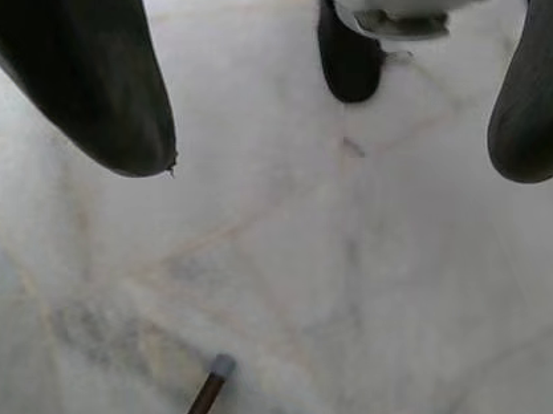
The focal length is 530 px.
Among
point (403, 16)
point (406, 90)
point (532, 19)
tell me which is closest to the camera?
point (532, 19)

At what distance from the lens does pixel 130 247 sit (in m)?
0.639

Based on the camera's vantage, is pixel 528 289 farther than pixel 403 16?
Yes

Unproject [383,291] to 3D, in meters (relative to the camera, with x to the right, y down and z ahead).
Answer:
(0.132, 0.103, 0.637)

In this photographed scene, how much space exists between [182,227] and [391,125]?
0.275 m

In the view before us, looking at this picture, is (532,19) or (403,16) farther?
(403,16)

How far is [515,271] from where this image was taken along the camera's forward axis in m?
0.628

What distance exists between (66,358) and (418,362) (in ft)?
1.415

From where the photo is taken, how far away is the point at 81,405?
664 millimetres

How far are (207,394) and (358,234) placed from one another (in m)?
0.255

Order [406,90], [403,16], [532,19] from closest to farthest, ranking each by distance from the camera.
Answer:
[532,19]
[403,16]
[406,90]

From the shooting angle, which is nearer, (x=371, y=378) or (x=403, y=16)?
(x=403, y=16)

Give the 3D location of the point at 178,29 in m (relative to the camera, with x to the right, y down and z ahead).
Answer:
(-0.109, -0.199, 0.602)

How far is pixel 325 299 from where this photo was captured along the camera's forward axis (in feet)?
2.100

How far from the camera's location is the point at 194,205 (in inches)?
24.83

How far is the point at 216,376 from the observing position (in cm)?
62.2

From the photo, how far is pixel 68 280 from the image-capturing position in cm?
64.7

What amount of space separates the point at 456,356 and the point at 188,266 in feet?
1.150

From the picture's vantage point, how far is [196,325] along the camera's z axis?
0.648 meters

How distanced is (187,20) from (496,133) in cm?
55.6

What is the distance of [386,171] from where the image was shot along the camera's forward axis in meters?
0.618

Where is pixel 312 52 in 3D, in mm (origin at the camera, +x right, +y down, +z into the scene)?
(41, -177, 602)

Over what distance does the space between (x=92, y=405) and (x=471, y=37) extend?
0.636 m
